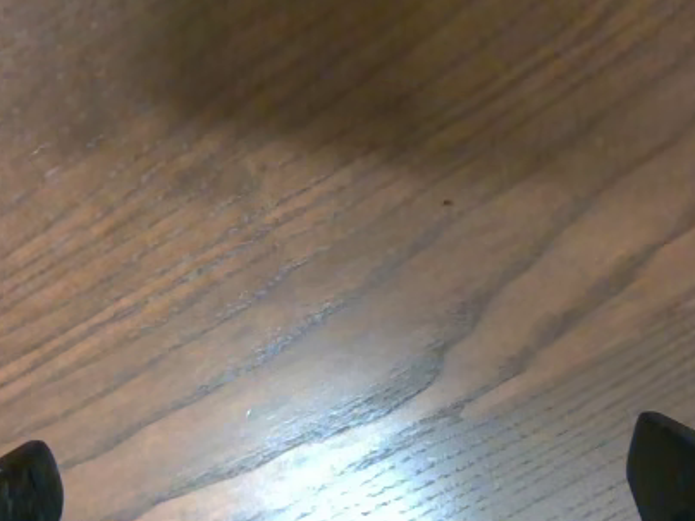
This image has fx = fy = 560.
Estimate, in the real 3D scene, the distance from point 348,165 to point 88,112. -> about 8.3 centimetres
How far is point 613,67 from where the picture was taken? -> about 17.0 centimetres
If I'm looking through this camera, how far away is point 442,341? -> about 18.0 centimetres
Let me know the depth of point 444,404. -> about 18.2 centimetres
